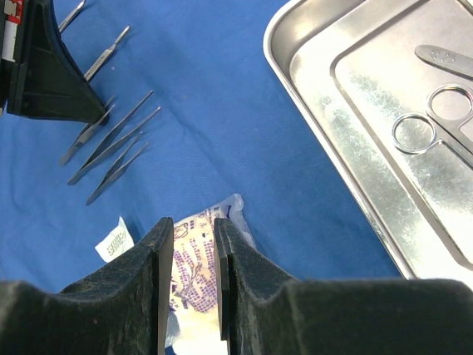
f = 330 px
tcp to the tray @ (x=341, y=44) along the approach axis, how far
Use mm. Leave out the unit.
154
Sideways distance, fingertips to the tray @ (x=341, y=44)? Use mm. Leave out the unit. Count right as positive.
+109
